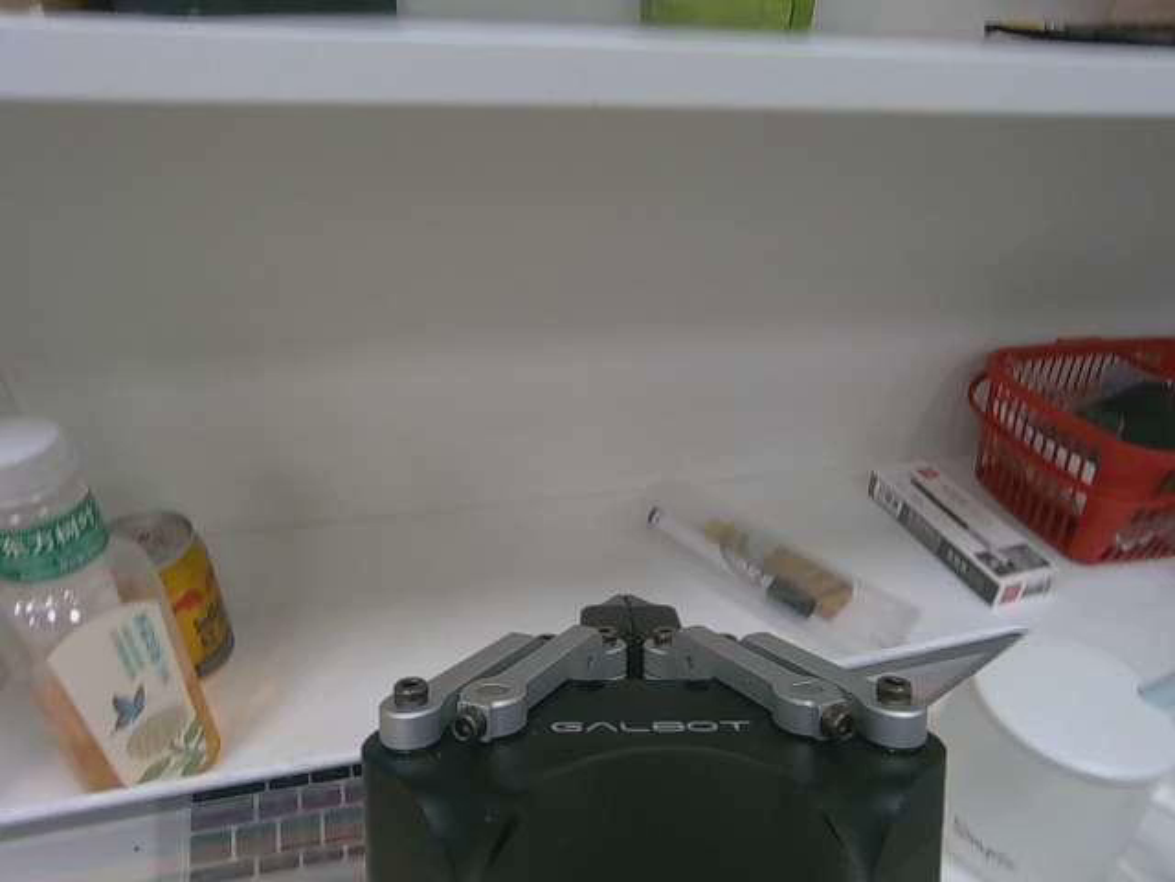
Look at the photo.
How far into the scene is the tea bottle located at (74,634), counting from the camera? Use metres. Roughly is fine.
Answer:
approximately 0.30 metres
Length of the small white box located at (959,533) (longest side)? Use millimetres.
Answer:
approximately 146 millimetres
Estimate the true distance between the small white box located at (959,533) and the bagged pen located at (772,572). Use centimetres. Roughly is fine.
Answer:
approximately 16 centimetres
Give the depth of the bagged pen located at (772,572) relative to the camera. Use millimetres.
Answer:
approximately 507 millimetres
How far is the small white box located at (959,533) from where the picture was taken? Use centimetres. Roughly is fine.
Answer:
approximately 54 centimetres
